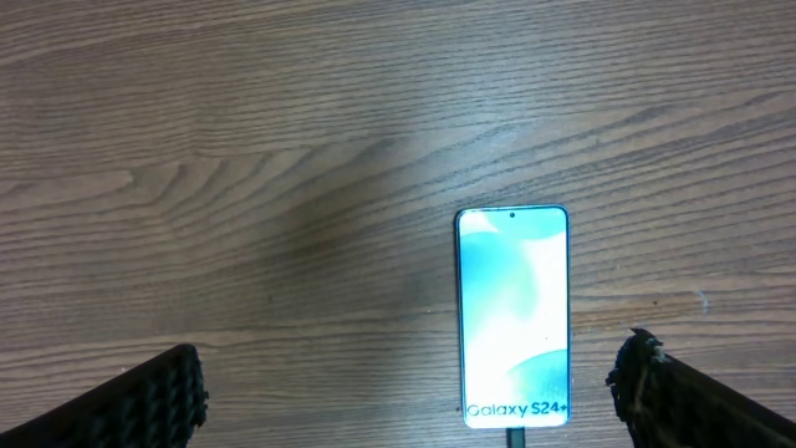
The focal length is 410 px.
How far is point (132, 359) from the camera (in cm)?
30.0
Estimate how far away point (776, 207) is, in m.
0.273
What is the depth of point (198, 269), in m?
0.290
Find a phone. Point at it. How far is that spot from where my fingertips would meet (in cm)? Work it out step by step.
Where the fingertips would meet: at (395, 368), depth ≈ 9.5 cm
Phone: at (513, 238), depth ≈ 27.2 cm
Ahead = object depth - fingertip depth = 27.2 - 9.5 = 17.7 cm
Right of the fingertips ≈ 7.7 cm
Down from the fingertips ≈ -2.5 cm
Total distance = sqrt(ahead^2 + right^2 + down^2) = sqrt(17.7^2 + 7.7^2 + (-2.5)^2) = 19.5 cm
